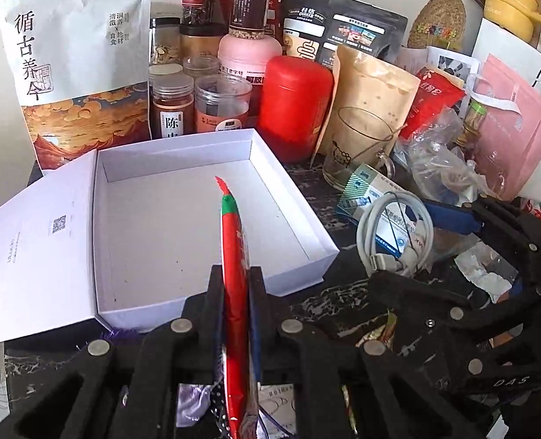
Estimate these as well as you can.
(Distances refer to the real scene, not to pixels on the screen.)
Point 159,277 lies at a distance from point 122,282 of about 4cm.
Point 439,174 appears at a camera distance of 31cm.
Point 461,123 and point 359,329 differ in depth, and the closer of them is point 359,329.
